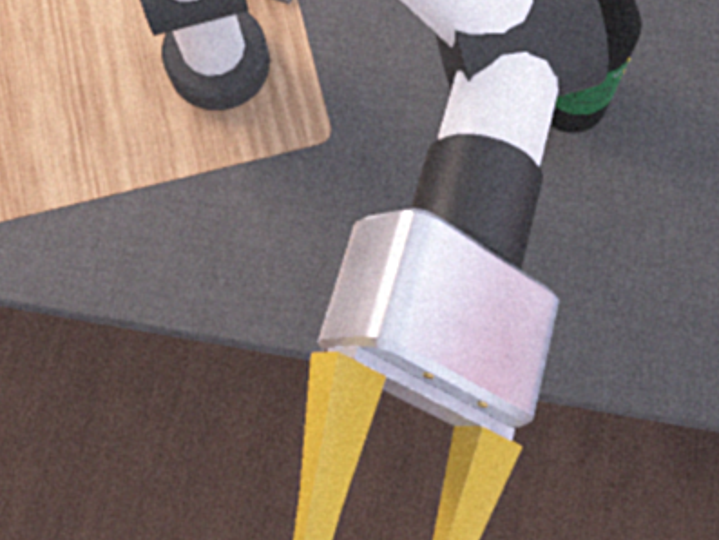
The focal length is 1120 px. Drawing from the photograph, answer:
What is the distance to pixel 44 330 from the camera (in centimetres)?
171.8

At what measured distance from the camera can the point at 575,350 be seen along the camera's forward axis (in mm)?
860

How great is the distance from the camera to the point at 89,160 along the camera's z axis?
0.911 metres

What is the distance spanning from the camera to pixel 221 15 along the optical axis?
2.584ft

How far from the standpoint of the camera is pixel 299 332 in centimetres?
87.1

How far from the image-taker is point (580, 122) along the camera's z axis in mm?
882

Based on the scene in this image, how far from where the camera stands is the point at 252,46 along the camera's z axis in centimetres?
89.4

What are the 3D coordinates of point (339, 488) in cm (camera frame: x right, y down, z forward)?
(-0.8, 8.7, 45.3)

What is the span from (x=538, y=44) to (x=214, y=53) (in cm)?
38.7

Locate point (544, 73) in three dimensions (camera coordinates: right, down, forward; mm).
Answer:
(89, -94, 527)

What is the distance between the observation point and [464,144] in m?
0.506

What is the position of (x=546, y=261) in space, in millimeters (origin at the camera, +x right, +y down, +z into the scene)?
(148, -7, 878)

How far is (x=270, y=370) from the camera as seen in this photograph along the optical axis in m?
1.691
